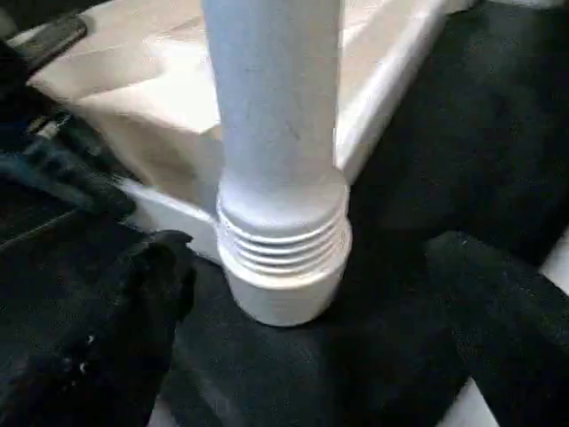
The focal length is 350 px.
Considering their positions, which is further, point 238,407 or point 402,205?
point 402,205

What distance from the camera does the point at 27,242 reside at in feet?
0.662

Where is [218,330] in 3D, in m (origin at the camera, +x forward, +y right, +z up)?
(0.167, -0.030, -0.055)

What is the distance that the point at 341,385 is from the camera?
149 mm

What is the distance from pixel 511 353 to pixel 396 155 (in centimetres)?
21.4

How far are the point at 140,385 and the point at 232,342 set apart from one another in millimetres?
99

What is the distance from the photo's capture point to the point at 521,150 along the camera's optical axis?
0.883 ft

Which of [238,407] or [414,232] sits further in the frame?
[414,232]

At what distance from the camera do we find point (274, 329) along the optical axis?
0.549ft

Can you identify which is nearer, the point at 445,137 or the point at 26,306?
the point at 26,306

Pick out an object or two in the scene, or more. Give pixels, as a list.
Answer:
- ribbed collar (282, 245)

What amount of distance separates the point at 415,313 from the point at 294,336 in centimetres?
6.1

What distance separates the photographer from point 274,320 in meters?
0.163

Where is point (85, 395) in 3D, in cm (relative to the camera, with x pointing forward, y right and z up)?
(5.6, -3.1, -2.9)

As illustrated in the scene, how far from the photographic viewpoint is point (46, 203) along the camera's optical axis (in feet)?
0.732

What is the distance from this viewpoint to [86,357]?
5.7 centimetres

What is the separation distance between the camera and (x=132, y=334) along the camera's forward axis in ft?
0.221

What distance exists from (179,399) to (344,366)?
2.81 inches
